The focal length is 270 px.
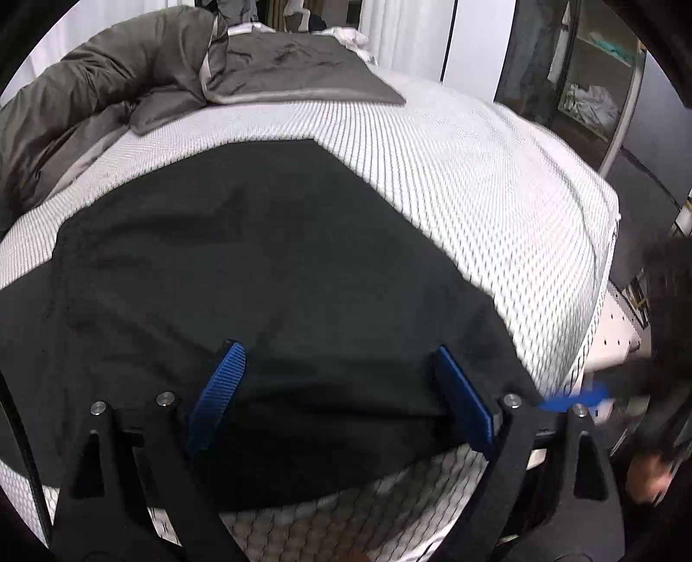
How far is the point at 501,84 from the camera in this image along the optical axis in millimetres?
1168

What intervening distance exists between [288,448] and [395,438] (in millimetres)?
55

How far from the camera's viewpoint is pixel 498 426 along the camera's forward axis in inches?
2.61

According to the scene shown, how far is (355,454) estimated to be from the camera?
0.365 ft

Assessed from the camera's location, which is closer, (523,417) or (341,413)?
(523,417)

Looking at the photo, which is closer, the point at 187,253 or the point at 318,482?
the point at 318,482

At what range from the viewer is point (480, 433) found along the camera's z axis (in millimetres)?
70

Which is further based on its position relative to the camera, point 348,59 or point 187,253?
point 348,59

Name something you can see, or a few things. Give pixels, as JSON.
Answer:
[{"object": "mattress", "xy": [475, 182]}, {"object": "bed", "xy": [497, 182]}, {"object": "grey duvet", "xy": [108, 100]}, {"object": "pants", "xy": [259, 268]}]

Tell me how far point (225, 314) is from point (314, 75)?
0.691 meters

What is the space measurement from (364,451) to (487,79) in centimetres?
203.3

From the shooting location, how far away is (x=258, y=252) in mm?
184

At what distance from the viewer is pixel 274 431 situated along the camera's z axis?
0.115m

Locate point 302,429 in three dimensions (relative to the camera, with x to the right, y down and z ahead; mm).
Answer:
(-19, 76, 118)

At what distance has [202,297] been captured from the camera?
0.162 meters

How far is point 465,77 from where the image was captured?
127.1 cm

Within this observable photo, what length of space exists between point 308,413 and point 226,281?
102 mm

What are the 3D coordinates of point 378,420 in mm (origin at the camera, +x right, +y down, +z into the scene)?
(20, 73, 122)
